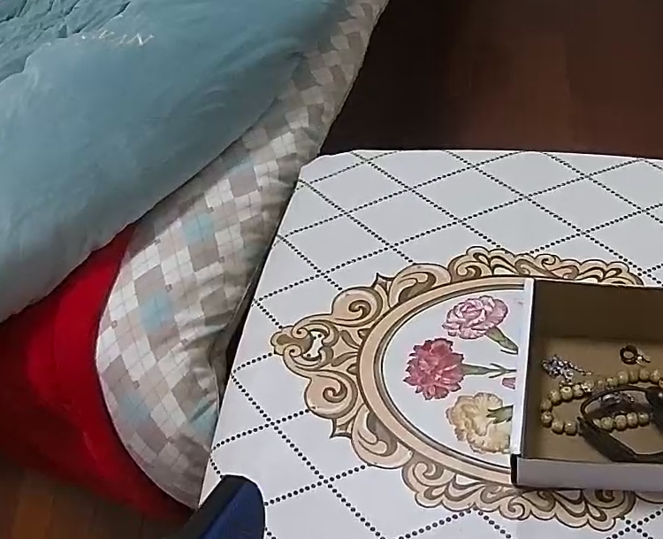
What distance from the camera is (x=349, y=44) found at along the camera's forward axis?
732mm

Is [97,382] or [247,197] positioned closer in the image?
[97,382]

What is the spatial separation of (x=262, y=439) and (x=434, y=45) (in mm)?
1314

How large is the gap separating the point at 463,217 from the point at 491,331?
118 millimetres

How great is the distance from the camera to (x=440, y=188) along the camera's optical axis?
0.49 meters

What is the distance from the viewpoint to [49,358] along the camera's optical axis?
0.46 meters

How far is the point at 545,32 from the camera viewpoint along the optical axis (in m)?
1.36

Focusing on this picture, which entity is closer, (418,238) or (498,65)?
(418,238)

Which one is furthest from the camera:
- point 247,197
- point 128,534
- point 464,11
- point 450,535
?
point 464,11

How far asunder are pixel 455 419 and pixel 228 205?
313 millimetres

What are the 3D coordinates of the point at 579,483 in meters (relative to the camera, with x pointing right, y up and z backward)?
(0.151, -0.135, -0.294)

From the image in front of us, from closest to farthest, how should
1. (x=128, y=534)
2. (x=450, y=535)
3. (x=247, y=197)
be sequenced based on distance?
(x=450, y=535) → (x=247, y=197) → (x=128, y=534)

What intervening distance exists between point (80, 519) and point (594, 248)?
0.98 metres

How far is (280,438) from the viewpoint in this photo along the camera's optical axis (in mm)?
396

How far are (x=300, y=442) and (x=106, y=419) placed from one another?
208 millimetres

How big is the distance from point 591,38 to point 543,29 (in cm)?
14.4

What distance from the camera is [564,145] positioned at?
1.09 meters

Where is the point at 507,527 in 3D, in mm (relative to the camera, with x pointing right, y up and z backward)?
(108, -167, -310)

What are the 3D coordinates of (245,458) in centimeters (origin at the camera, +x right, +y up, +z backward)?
(-7.1, -14.0, -39.5)

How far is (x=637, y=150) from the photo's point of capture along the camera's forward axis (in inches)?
40.61

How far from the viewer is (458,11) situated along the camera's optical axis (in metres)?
1.52

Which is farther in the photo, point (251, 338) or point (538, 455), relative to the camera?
point (251, 338)

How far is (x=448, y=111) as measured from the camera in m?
1.24
